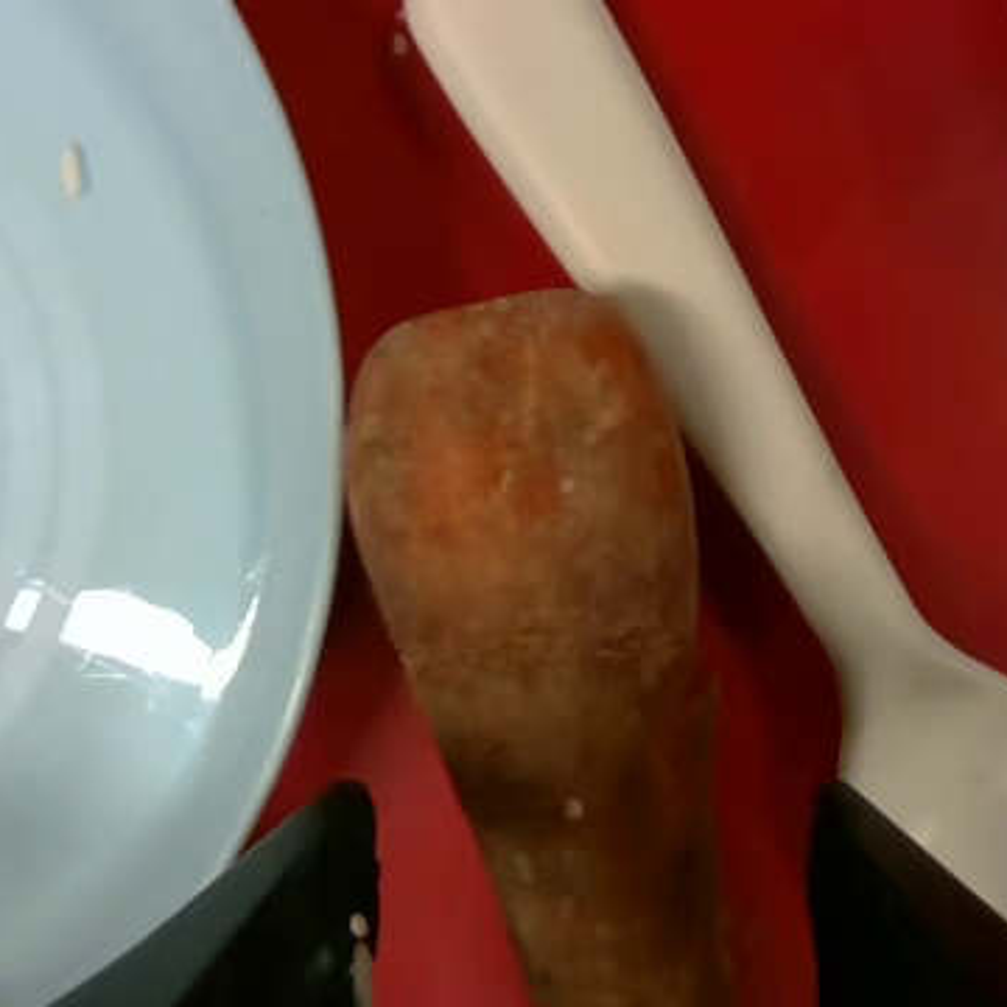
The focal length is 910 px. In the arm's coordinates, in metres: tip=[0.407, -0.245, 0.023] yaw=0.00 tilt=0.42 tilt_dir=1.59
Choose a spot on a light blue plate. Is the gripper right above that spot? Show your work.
Light blue plate: at (20, 353)
Going straight down, the gripper lands at: (588, 827)
Error right in the picture ≈ -0.075 m
Error up in the picture ≈ 0.052 m
Picture right, in the arm's axes = (cos(yaw), sin(yaw)) = (cos(0.00), sin(0.00)) = (1.000, 0.000)
Picture up, in the arm's axes = (-sin(yaw), cos(yaw)) = (0.000, 1.000)
Move = error right × picture right + error up × picture up = -0.075 × (1.000, 0.000) + 0.052 × (0.000, 1.000) = (-0.075, 0.052) m
New position = tip + move = (0.407, -0.245) + (-0.075, 0.052) = (0.332, -0.193) m
Distance to move = √((-0.075)² + 0.052²) = 0.091 m
Lined up (within 0.02 m)? 0.091 ≥ 0.02, so no
